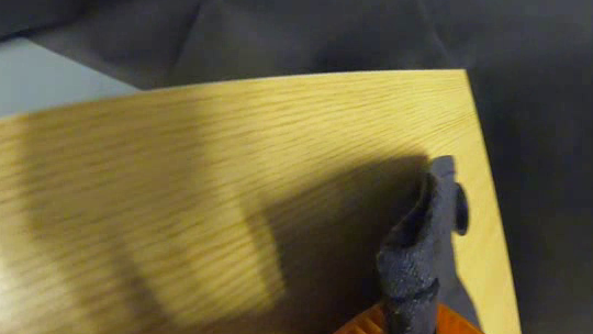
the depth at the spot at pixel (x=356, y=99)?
Maybe 0.236 meters.
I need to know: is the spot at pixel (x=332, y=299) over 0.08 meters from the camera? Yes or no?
Yes.
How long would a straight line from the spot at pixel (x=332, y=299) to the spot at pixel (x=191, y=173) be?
I get 0.108 meters.
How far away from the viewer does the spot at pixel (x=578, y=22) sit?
Close to 0.323 meters.
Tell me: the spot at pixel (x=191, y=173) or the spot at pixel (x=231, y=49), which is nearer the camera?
It's the spot at pixel (x=191, y=173).
